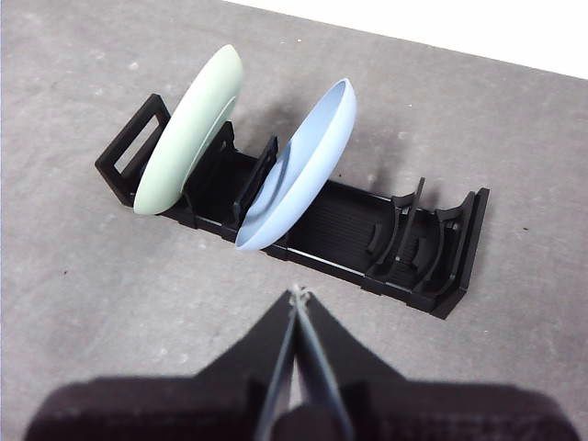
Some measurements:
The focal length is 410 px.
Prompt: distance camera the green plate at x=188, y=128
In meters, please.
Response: 0.352 meters

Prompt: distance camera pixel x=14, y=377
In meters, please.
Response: 0.410 meters

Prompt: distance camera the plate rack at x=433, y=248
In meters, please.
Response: 0.449 meters

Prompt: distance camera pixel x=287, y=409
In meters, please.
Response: 0.112 meters

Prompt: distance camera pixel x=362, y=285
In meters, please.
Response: 0.444 meters

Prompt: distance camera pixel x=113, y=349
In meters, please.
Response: 0.422 meters

